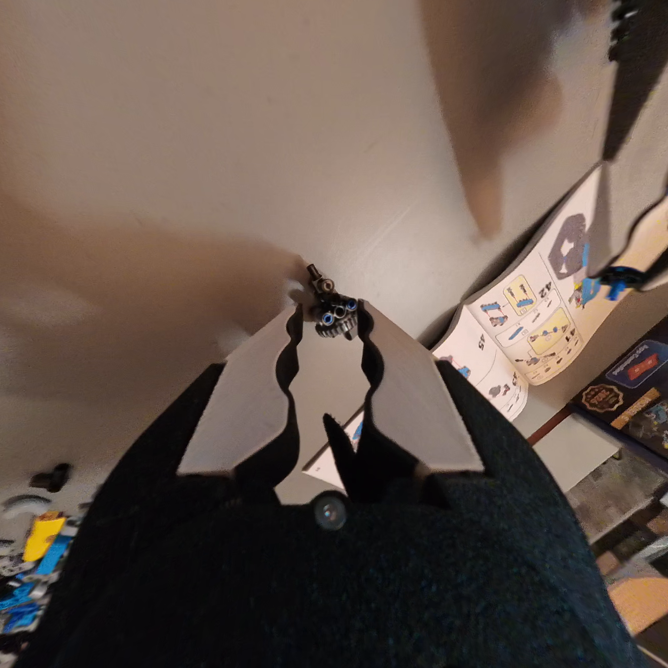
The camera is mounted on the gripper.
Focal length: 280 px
The small gear assembly at [334, 318] — depth in millimeters? No need to be exact. Digits only.
Answer: 158
Say the depth of the pale tabletop at [216, 126]. Answer in millimeters. No need to be exact. Digits only.
Answer: 128
From where this photo was taken, how far away is point [7, 430] in millimeters? No need to be exact. Digits only.
Answer: 156
distance the pale tabletop at [216, 126] and the small gear assembly at [334, 318]
Answer in millimeters. No need to be exact. Digits only.
Answer: 105
how far is it point [182, 273] to point [154, 89]
Answer in millimeters. No need to be exact. Digits only.
Answer: 77
Point [332, 96] — depth in millimeters? No need to be exact. Digits only.
Answer: 135
From the camera's point of view, is point [154, 89] more than 200 millimetres away? Reply YES or NO.
Answer: NO.
